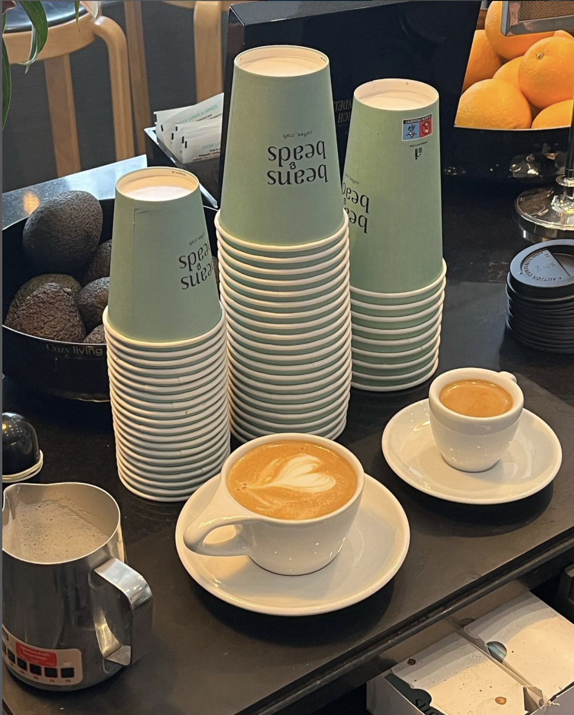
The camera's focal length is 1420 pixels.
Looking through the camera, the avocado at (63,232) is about 1166 mm away.
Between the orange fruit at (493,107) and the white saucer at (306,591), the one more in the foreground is the white saucer.
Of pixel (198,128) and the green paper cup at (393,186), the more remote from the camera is pixel (198,128).
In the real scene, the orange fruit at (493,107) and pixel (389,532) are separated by 586 mm, point to point.
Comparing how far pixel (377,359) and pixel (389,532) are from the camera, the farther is pixel (377,359).
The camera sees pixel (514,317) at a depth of 1229 mm.
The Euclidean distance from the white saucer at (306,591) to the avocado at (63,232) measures 385 mm.
